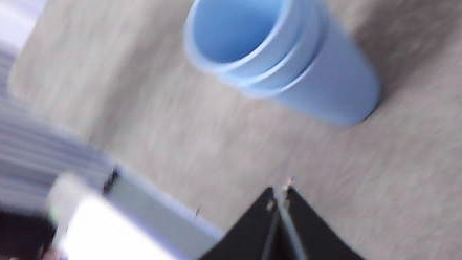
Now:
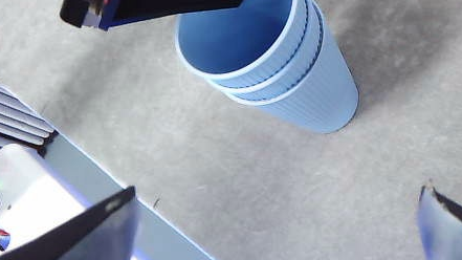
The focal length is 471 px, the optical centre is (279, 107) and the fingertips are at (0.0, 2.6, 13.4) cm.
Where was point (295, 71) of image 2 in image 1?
[303, 55]
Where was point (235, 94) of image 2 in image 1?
[250, 85]
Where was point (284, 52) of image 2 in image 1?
[288, 36]
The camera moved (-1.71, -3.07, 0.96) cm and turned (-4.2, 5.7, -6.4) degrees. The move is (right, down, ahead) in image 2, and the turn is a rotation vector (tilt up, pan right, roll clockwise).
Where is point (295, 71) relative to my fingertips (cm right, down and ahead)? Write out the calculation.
In image 1: (303, 55)
Lens distortion: small
Without the rotation = (303, 55) rotated by (4.2, -5.7, 6.4) degrees = (264, 20)
Disparity in y = 20 − 71 = -51 px
Pixels from centre = 20 − 107 = -87 px
Depth = (focal length × move down − pixels from centre × move ahead) / disparity = (471 × (-3.07) − (-87) × 0.96) / (-51) = (-1445.97 − (-83.52)) / (-51) = -1362.45 / (-51) = 26.7 cm
Right of the camera = (x − centre x) × depth / focal length = (295 − 279) × 26.7 / 471 = 0.9 cm
Down from the camera = (y − centre y) × depth / focal length = (71 − 107) × 26.7 / 471 = -2.0 cm
From the fingertips = (right, down, depth) − fingertips = (0.9, -2.0, 26.7) − (0.0, 2.6, 13.4) = (0.9, -4.6, 13.3) cm
Between the fingers? no
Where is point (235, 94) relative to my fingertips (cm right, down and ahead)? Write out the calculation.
In image 1: (250, 85)
Lens distortion: small
Without the rotation = (250, 85) rotated by (4.2, -5.7, 6.4) degrees = (207, 44)
Disparity in y = 44 − 94 = -50 px
Pixels from centre = 44 − 107 = -63 px
Depth = (focal length × move down − pixels from centre × move ahead) / disparity = (471 × (-3.07) − (-63) × 0.96) / (-50) = (-1445.97 − (-60.48)) / (-50) = -1385.49 / (-50) = 27.7 cm
Right of the camera = (x − centre x) × depth / focal length = (235 − 279) × 27.7 / 471 = -2.6 cm
Down from the camera = (y − centre y) × depth / focal length = (94 − 107) × 27.7 / 471 = -0.8 cm
From the fingertips = (right, down, depth) − fingertips = (-2.6, -0.8, 27.7) − (0.0, 2.6, 13.4) = (-2.6, -3.4, 14.3) cm
Between the fingers? no
